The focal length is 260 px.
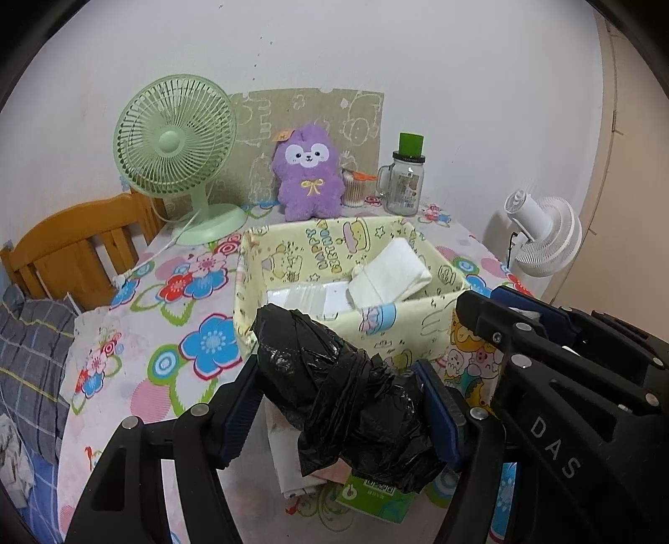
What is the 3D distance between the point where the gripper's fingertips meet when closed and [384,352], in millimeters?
92

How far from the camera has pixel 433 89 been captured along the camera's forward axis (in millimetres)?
474

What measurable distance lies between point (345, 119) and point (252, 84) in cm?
23.5

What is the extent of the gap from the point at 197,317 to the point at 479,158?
824 millimetres

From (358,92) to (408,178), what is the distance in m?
0.248

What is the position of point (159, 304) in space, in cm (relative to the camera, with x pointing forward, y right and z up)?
(31.3, -26.1, -1.7)

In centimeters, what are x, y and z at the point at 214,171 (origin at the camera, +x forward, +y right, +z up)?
(37.1, -21.1, 20.8)

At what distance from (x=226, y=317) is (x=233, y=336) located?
35 mm

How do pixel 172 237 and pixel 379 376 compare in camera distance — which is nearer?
pixel 379 376

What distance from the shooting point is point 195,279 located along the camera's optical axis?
361 mm

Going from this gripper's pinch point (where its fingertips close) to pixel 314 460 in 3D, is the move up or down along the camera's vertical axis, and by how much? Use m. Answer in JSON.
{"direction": "down", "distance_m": 0.031}

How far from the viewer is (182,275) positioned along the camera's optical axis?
368 millimetres

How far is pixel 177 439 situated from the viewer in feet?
0.177

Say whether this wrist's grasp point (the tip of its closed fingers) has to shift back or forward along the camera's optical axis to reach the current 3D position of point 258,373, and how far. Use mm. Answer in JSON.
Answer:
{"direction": "back", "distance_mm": 34}

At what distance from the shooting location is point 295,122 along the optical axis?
0.494 meters

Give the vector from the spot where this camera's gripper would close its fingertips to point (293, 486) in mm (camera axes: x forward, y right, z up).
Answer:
(24, -33, -113)

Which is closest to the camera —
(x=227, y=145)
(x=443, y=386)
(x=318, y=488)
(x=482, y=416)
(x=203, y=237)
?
(x=482, y=416)

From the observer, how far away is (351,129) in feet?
1.732

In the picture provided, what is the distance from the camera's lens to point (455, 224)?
0.541 metres

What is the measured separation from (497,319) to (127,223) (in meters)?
0.764

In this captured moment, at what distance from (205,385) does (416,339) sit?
0.213 m

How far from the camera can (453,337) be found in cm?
13.4

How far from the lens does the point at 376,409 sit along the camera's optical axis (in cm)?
8.6

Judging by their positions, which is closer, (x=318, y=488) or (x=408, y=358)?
(x=318, y=488)

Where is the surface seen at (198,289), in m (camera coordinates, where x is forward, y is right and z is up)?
(0.341, -0.206, 0.004)

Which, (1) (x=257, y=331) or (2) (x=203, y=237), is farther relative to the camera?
(2) (x=203, y=237)

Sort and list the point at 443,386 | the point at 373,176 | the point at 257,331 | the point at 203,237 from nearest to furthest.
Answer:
the point at 443,386 < the point at 257,331 < the point at 203,237 < the point at 373,176
